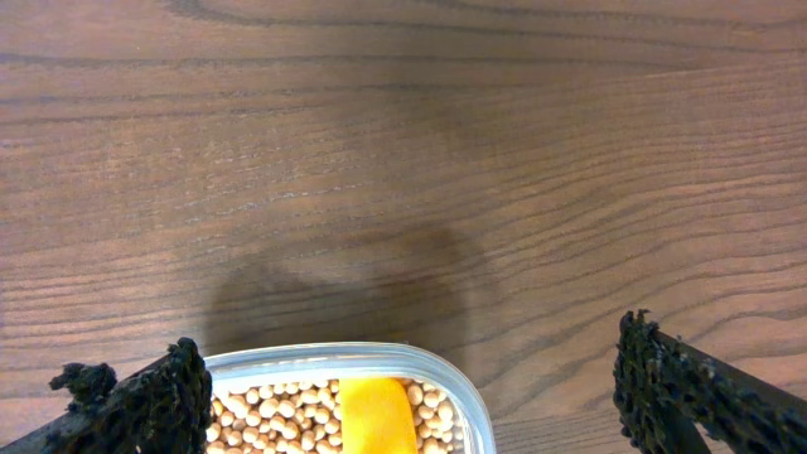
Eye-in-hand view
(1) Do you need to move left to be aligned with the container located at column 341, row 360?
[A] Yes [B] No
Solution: [A]
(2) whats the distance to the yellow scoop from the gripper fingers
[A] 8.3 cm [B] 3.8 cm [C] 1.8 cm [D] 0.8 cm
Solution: [A]
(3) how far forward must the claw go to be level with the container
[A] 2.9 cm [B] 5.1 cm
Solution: [B]
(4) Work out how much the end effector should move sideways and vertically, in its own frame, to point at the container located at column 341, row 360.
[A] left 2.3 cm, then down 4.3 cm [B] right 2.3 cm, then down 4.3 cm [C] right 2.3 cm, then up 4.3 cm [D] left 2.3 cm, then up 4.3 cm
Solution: [A]
